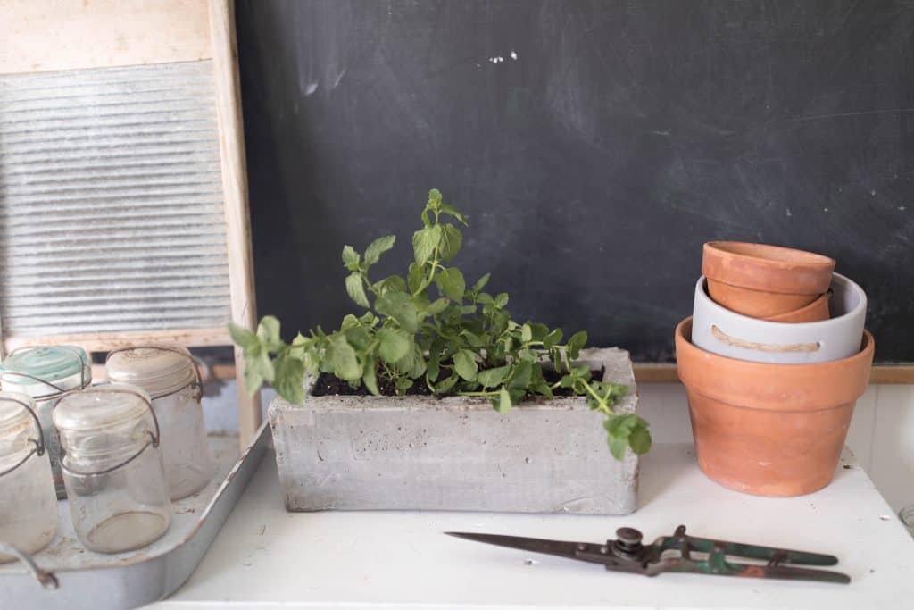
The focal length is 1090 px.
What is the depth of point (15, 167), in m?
1.061
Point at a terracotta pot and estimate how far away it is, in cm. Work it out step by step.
Pixel: (768, 417)
Edge pixels: (690, 408), (849, 424)
Size in pixels = √((849 - 690)² + (424 - 408)²) = 160 px
Actual size ≈ 13.5 cm
Distance from the camera = focal length · actual size / size in pixels = 1090 · 13.5 / 160 = 92.0 cm
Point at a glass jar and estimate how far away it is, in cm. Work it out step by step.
Pixel: (112, 466)
Edge pixels: (98, 386), (127, 548)
Size in pixels = √((127 - 98)² + (548 - 386)²) = 165 px
Actual size ≈ 13.8 cm
Distance from the camera = focal length · actual size / size in pixels = 1090 · 13.8 / 165 = 91.2 cm
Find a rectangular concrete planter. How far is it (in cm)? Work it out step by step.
Pixel: (456, 453)
Edge pixels: (278, 453), (635, 455)
Size in pixels = √((635 - 278)² + (455 - 453)²) = 357 px
Actual size ≈ 29.9 cm
Distance from the camera = focal length · actual size / size in pixels = 1090 · 29.9 / 357 = 91.3 cm
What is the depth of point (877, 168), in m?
1.013
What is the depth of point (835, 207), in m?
1.025
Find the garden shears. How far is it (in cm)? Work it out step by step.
Pixel: (678, 555)
Edge pixels: (448, 533), (848, 577)
Size in pixels = √((848 - 448)² + (577 - 533)²) = 402 px
Actual size ≈ 31.2 cm
Distance from the camera = focal length · actual size / size in pixels = 1090 · 31.2 / 402 = 84.6 cm
